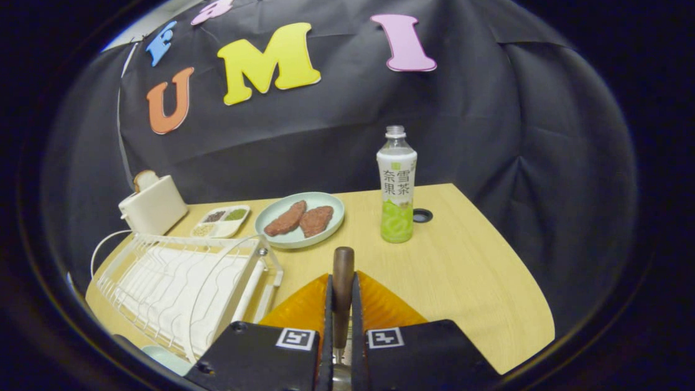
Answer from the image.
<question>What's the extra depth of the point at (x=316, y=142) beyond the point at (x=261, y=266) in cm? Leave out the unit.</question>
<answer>28</answer>
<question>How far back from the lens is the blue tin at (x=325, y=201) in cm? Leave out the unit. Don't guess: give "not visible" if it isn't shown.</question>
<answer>not visible</answer>
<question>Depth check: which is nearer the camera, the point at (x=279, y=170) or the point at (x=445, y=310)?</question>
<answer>point at (x=445, y=310)</answer>
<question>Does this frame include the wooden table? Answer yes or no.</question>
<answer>Yes.</answer>
